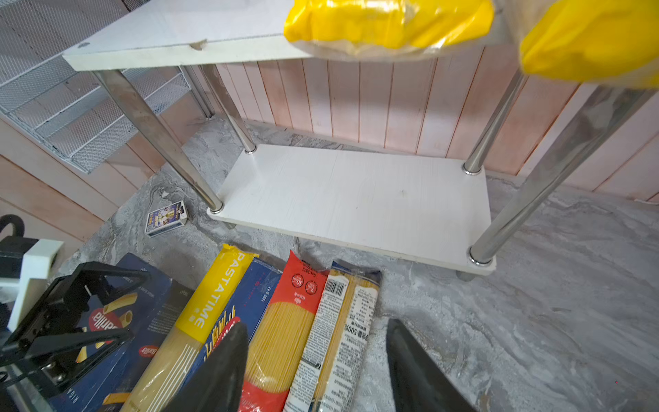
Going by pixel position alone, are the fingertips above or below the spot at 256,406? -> above
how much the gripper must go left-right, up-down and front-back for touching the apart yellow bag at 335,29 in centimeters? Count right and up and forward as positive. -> (+1.2, +10.7, +6.8)
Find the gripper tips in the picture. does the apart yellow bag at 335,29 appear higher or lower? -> higher
